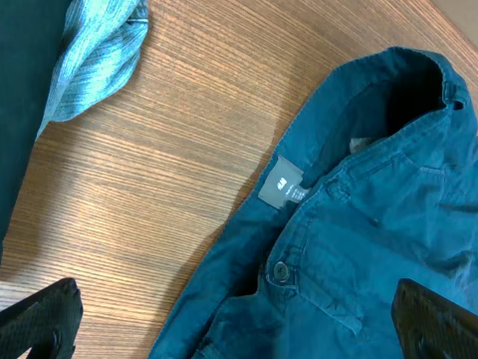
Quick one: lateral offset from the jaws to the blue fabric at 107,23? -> left: 72 millimetres
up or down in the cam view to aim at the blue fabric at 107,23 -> up
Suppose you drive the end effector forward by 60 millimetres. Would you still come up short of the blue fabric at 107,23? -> yep
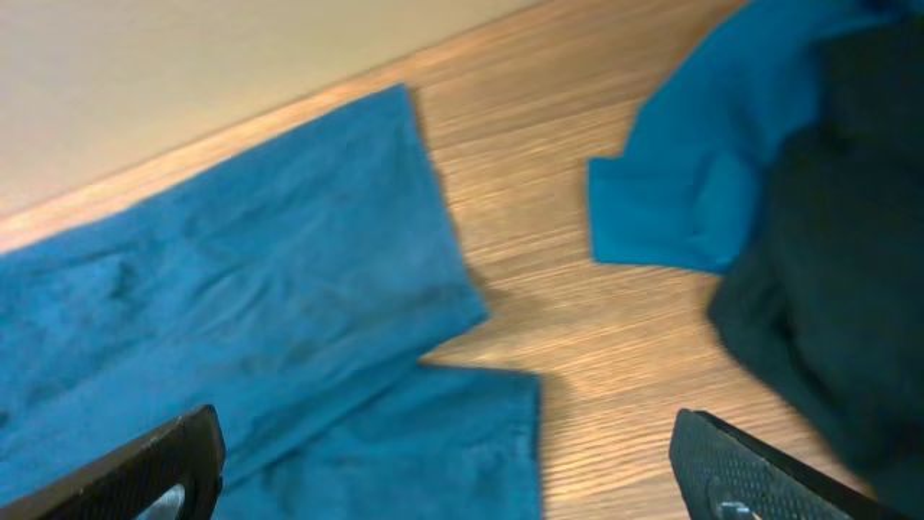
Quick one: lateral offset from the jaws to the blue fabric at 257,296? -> left: 161 millimetres
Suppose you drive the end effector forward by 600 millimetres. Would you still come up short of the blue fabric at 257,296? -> nope
